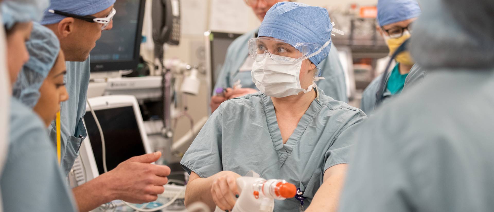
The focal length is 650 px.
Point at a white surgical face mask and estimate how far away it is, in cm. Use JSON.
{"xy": [280, 74], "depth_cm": 189.6}
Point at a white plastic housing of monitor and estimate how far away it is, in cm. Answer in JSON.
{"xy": [85, 150], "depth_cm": 212.3}
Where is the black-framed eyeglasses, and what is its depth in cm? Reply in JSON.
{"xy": [89, 18], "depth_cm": 177.6}
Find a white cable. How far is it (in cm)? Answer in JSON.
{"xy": [103, 137], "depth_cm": 218.0}
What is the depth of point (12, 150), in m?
1.237
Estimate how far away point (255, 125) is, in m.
1.898
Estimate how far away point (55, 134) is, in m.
1.892
